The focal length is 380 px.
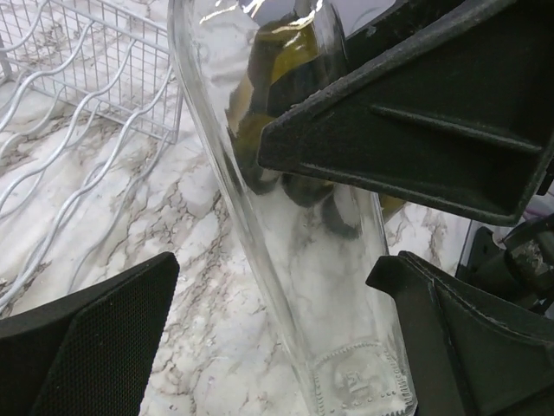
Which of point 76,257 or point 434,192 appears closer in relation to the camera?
point 434,192

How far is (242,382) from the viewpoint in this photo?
34.5cm

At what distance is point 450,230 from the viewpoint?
53.5 centimetres

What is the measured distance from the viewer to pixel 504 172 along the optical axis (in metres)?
0.109

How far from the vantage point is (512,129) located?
10.6 cm

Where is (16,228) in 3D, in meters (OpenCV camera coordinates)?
(-0.241, 0.019, 0.361)

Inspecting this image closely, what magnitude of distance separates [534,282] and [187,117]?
0.463 m

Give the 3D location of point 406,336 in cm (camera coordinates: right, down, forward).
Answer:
(4.6, 4.6, 13.0)

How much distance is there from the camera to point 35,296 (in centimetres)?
33.4

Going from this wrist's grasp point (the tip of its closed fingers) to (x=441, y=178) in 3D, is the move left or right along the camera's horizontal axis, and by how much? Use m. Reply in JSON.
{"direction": "right", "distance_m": 0.049}

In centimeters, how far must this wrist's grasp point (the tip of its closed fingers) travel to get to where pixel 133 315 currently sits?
5.9

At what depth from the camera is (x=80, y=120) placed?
0.446 metres

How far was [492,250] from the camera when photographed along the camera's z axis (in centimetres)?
52.0

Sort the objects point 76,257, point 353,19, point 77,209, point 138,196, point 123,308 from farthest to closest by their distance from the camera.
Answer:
point 353,19 > point 138,196 > point 77,209 > point 76,257 > point 123,308

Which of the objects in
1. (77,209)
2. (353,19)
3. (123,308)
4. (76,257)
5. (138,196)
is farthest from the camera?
(353,19)

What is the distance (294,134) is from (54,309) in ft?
0.249

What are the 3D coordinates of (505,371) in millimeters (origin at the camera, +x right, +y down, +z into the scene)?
(43, 31, 68)

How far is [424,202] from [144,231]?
33.6cm

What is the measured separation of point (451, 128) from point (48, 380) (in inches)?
4.49

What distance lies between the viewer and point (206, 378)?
1.108ft

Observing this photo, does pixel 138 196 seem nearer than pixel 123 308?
No

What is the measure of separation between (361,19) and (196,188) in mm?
439

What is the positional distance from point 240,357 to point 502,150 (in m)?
0.311

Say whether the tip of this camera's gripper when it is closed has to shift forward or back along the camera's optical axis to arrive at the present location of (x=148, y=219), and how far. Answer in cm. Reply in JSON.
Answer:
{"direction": "forward", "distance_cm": 25.5}

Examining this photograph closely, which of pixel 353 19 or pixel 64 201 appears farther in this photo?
pixel 353 19

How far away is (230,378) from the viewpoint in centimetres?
34.4

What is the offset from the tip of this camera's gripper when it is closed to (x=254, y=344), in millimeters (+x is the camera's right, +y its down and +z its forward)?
(-25, 113, 217)
